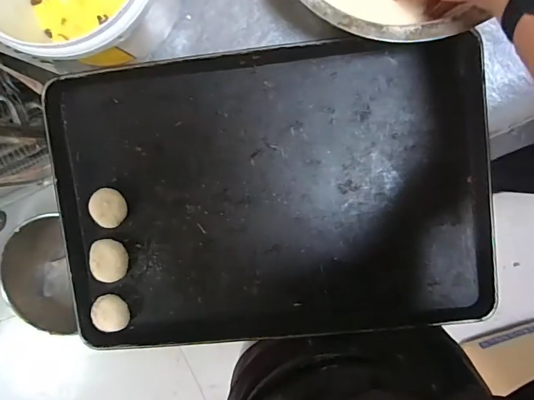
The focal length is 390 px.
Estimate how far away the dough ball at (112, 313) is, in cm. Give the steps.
Endpoints: (90, 313), (130, 313)
Actual size: about 6.1 cm
Size in pixels = 130 - 90 = 40 px
Distance = focal length * actual size / size in pixels = 390 * 6.1 / 40 = 59.5 cm
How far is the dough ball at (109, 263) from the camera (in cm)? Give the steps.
Endpoints: (109, 238), (109, 283)
Actual size: about 6.7 cm
Size in pixels = 283 - 238 = 45 px
Distance = focal length * actual size / size in pixels = 390 * 6.7 / 45 = 58.1 cm
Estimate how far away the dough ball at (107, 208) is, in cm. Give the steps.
Endpoints: (107, 187), (107, 228)
Actual size: about 6.1 cm
Size in pixels = 228 - 187 = 41 px
Distance = focal length * actual size / size in pixels = 390 * 6.1 / 41 = 58.0 cm
